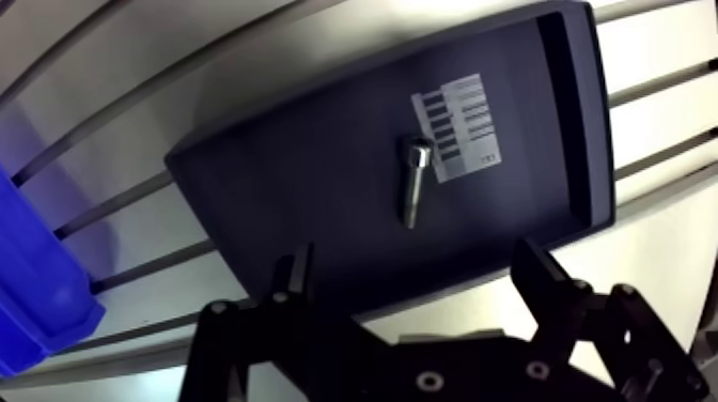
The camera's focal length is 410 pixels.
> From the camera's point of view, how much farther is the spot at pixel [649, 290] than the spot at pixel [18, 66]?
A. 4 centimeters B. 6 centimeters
B
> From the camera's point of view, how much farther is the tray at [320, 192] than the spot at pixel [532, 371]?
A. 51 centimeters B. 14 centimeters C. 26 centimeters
B
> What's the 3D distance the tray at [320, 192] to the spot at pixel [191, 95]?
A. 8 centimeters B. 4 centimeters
A
